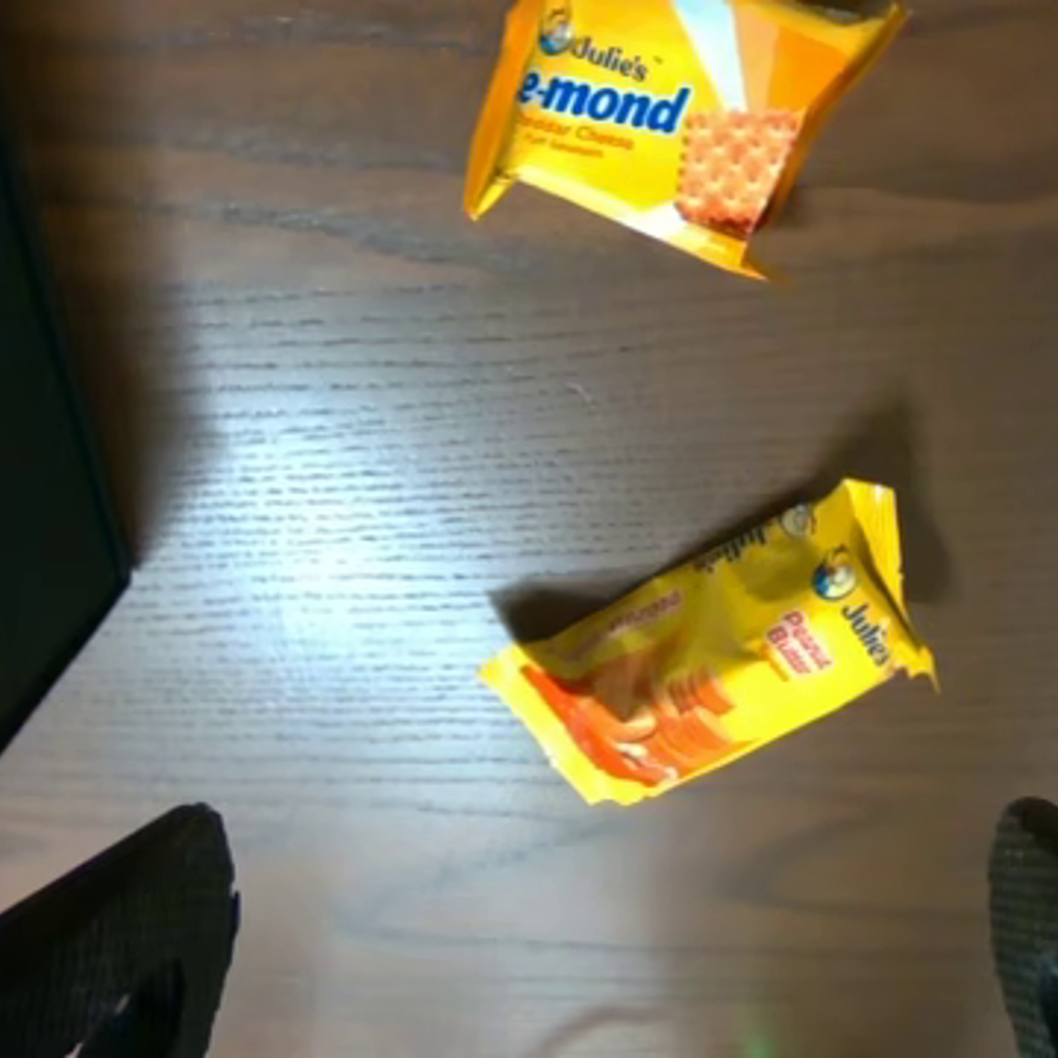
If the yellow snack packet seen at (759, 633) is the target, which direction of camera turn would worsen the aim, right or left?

Left.

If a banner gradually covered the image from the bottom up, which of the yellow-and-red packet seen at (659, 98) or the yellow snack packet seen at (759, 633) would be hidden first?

The yellow snack packet.

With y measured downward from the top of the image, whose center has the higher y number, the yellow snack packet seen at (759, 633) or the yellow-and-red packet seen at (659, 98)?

The yellow snack packet.

